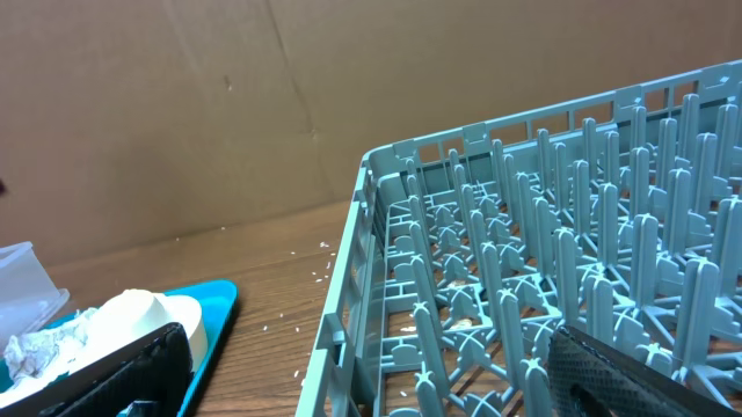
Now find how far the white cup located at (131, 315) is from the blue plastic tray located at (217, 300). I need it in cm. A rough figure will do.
14

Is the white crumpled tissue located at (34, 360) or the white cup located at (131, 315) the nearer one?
white cup

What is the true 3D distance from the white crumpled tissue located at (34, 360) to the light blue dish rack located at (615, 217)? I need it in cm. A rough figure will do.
63

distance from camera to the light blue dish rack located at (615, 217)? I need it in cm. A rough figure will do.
31

